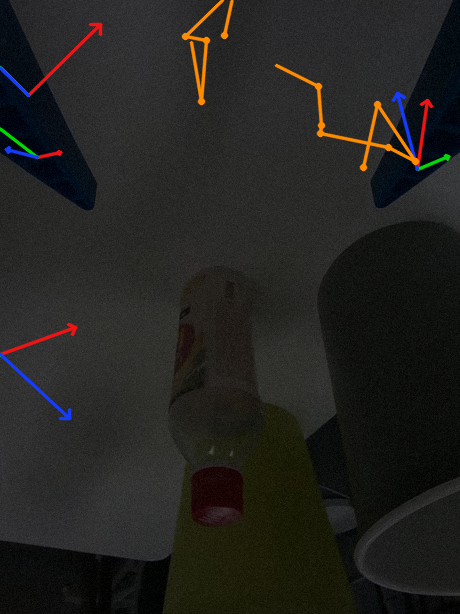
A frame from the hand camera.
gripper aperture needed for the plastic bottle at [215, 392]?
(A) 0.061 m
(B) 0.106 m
A
